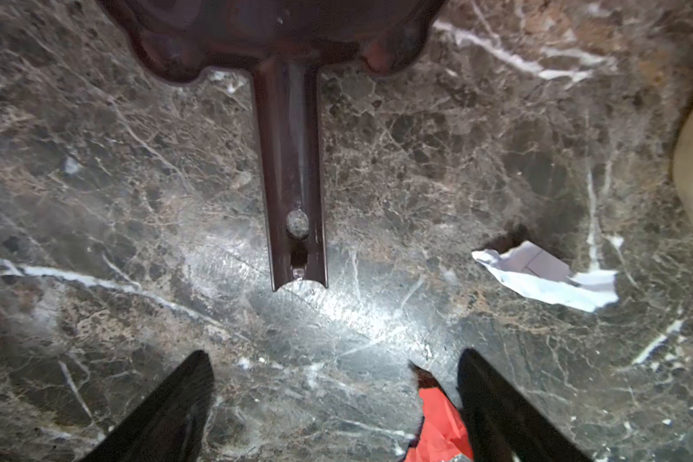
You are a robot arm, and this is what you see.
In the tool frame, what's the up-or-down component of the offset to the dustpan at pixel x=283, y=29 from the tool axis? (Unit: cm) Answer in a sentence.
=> Seen from the wrist camera, the dustpan at pixel x=283, y=29 sits off the gripper axis vertically, at 8.9 centimeters up.
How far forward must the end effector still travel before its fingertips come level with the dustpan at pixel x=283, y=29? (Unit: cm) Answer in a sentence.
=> The forward distance from the fingertips along the gripper's axis to the dustpan at pixel x=283, y=29 is 9.1 centimeters.
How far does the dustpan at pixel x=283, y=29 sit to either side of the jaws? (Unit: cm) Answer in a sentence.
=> To line the gripper up with the dustpan at pixel x=283, y=29, it needs to move 2.0 centimeters to the left.
